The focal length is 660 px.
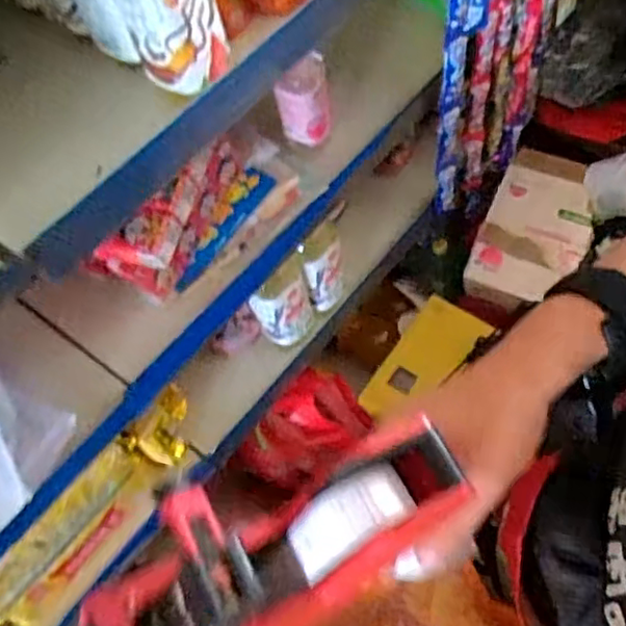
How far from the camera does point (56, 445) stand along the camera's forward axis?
2.378ft

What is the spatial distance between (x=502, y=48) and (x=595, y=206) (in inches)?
13.45

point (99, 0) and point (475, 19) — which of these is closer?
point (99, 0)

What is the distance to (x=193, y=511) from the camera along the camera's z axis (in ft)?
0.85

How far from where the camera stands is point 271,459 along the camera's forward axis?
118.1cm

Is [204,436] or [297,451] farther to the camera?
[297,451]

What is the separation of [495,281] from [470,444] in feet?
2.67

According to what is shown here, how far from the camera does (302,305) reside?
0.95 metres

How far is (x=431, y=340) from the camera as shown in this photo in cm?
112.4

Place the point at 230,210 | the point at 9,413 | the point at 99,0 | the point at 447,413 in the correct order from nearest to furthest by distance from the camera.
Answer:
the point at 447,413
the point at 99,0
the point at 9,413
the point at 230,210

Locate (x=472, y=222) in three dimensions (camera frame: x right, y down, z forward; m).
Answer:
(0.311, -0.176, 1.249)

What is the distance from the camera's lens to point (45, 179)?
659 mm

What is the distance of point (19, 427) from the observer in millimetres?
739

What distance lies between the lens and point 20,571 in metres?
0.79

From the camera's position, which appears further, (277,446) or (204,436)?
(277,446)

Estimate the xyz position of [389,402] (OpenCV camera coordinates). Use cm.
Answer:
(12.7, 14.7, 106.8)

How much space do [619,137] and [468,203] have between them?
317 millimetres

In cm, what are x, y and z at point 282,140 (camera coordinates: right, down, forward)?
(-3.6, -22.3, 87.1)

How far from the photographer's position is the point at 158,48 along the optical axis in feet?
1.71

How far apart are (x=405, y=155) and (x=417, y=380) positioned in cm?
38.2

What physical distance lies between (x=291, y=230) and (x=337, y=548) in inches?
23.27

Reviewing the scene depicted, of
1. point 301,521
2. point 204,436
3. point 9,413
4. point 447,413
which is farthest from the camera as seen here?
point 204,436

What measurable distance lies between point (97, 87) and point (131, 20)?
164mm
